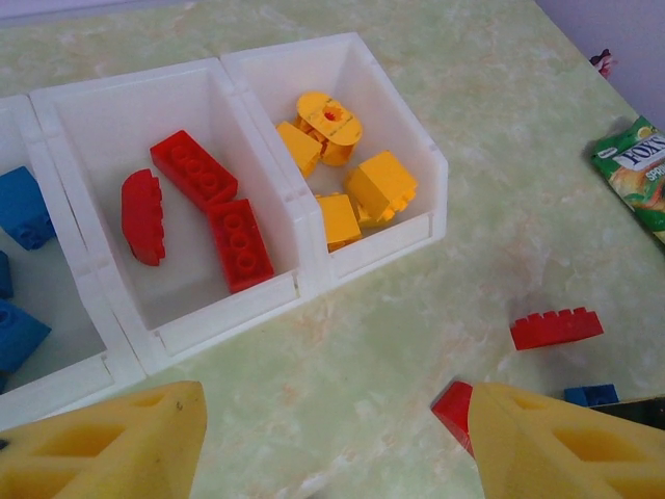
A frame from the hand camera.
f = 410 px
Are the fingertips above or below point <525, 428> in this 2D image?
above
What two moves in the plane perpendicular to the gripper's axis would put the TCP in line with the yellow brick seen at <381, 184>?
right by 0.032 m, then down by 0.035 m
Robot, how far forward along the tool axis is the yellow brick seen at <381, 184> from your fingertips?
0.224 m
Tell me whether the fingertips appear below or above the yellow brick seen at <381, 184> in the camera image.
below
